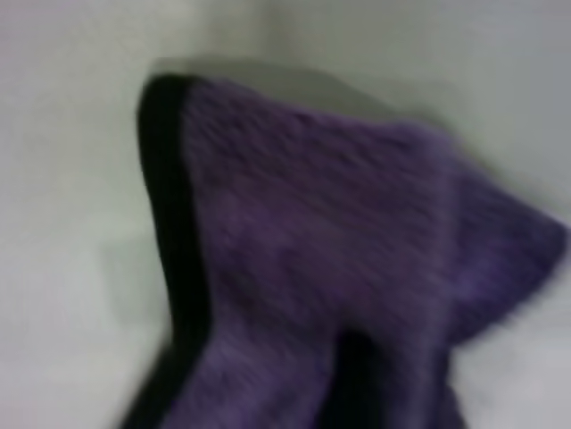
| the surface at (x=484, y=63) depth from viewpoint | 12.3 centimetres |
| the surface at (x=124, y=120) observed depth | 11.8 centimetres |
| camera depth of the surface at (x=100, y=89) | 11.3 centimetres |
| closer to camera (the surface at (x=79, y=361) vs the surface at (x=86, y=82)) | The surface at (x=86, y=82) |
| camera range to the surface at (x=489, y=145) | 13.4 centimetres |
| the surface at (x=567, y=50) distance from lens | 12.4 centimetres |
